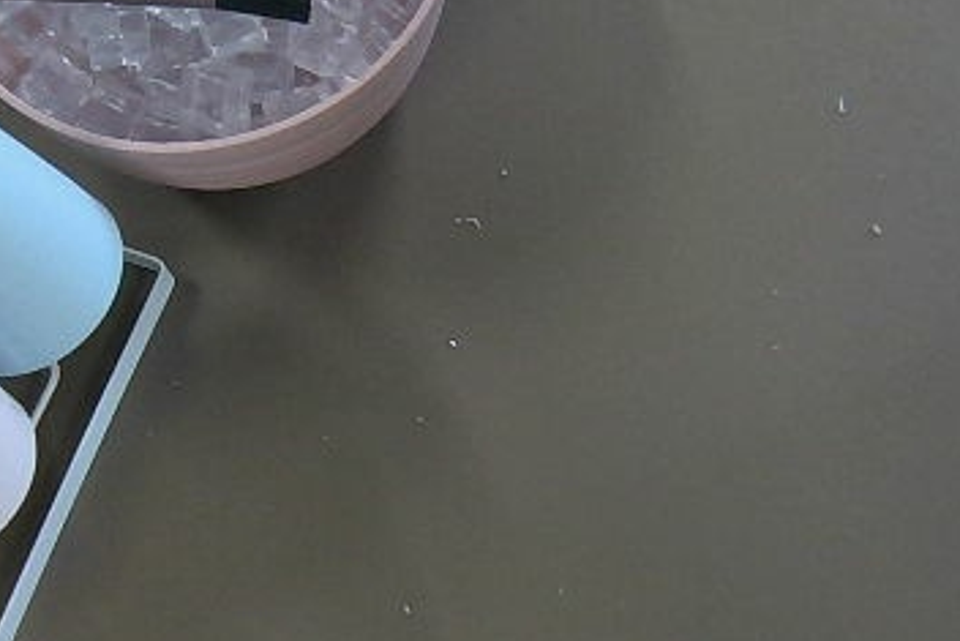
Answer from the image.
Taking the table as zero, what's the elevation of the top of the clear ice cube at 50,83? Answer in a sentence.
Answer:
It reaches 7.4 cm.
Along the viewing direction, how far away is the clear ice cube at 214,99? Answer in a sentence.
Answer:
I'd say 49.1 cm.
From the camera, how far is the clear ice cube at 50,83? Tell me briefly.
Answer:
About 48.3 cm from the camera.
